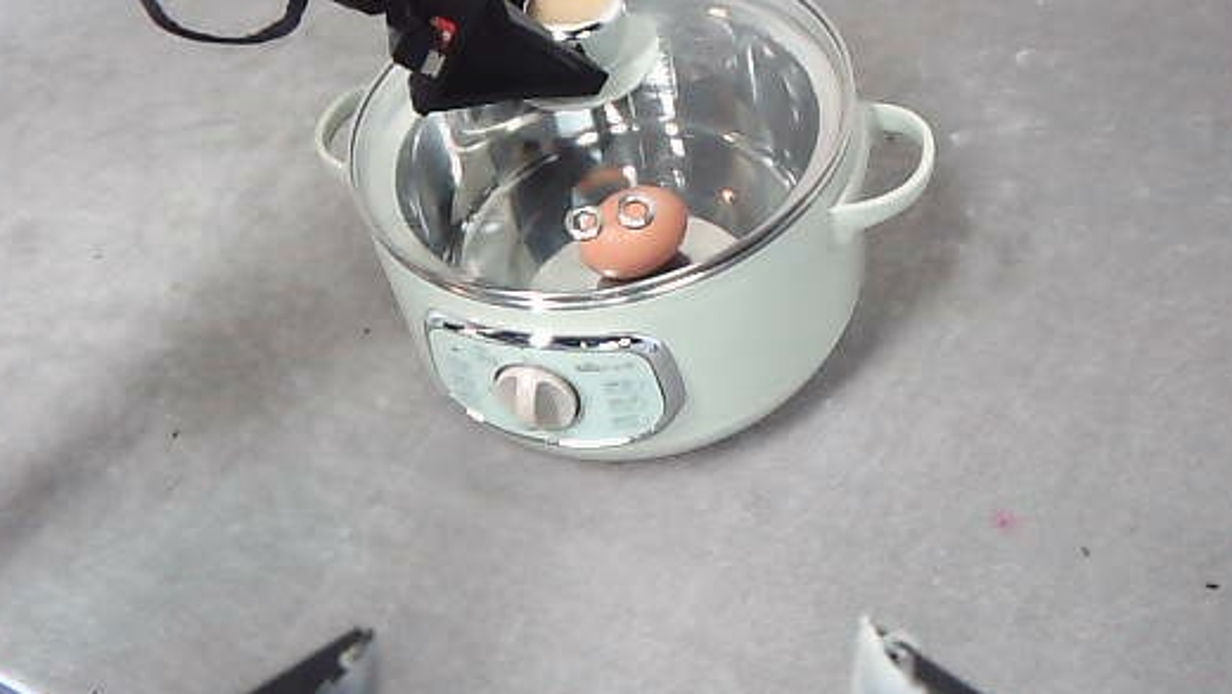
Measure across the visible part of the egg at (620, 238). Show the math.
Actual size: about 6.0 cm
Opposite edges: (580, 257), (686, 208)
Apparent size = sqrt((686 - 580)^2 + (257 - 208)^2) = 117 px
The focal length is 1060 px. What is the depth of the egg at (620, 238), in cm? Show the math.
Depth = focal length * actual size / apparent size = 1060 * 6.0 / 117 = 54.4 cm
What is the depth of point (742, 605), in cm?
49.7
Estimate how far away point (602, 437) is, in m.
0.500
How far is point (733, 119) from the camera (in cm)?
56.0
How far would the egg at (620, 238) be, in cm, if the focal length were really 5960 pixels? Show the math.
Depth = focal length * actual size / apparent size = 5960 * 6.0 / 117 = 305.6 cm
